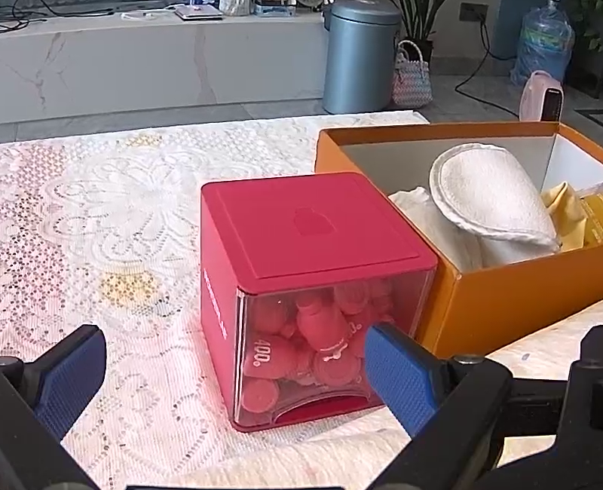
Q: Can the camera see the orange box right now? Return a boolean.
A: true
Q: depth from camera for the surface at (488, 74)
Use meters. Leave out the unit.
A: 2.49
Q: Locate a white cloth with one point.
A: (490, 193)
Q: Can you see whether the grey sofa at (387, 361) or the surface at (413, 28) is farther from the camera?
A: no grey sofa visible
